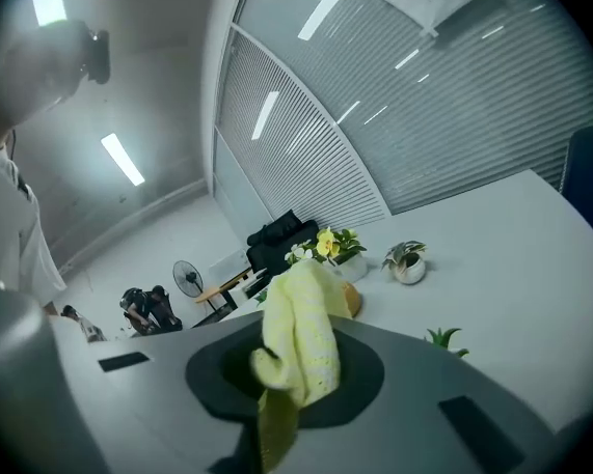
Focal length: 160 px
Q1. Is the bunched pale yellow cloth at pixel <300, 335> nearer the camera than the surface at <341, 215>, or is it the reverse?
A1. the bunched pale yellow cloth at pixel <300, 335>

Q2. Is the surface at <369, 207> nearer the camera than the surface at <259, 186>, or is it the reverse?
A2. the surface at <369, 207>

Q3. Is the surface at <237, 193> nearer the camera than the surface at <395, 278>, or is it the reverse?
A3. the surface at <395, 278>

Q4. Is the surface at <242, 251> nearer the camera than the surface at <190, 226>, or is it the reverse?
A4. the surface at <242, 251>

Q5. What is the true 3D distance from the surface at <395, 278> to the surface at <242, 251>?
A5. roughly 1.75 m

